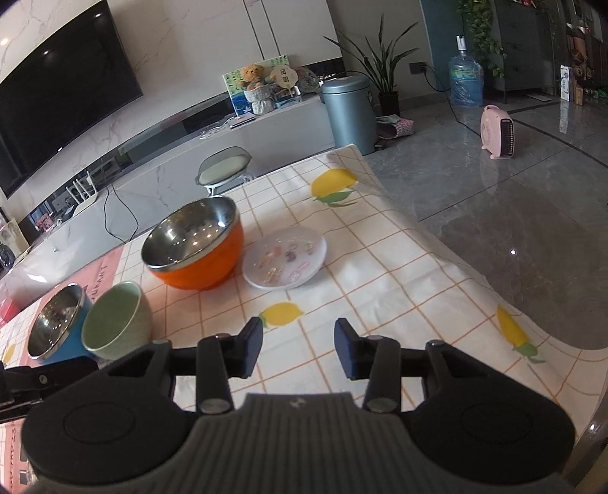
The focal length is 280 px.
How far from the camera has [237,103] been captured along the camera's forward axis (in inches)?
56.72

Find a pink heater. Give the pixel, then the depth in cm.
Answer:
(498, 131), 96.4 cm

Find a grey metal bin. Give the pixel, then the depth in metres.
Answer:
(350,110), 1.233 metres

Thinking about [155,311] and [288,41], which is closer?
[155,311]

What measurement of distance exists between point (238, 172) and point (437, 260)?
1084mm

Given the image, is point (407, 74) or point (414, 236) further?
point (407, 74)

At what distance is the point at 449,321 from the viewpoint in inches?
8.39

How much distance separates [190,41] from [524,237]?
178.9cm

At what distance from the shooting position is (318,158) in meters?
0.515

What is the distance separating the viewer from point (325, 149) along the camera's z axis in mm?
1528

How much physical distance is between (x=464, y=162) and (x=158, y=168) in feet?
4.943

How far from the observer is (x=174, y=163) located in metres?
1.316

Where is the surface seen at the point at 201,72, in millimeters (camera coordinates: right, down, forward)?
(-543, -1030, 1282)

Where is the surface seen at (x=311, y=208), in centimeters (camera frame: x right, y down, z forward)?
(1.7, -6.6, 39.0)

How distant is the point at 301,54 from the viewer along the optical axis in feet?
4.548

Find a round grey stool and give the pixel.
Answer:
[224,167]

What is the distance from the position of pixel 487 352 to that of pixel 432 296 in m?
0.075

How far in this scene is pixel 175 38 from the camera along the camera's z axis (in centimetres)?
110.3

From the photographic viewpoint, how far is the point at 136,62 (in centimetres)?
109.9

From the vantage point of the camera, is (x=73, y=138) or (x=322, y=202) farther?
(x=73, y=138)

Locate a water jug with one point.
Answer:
[466,82]
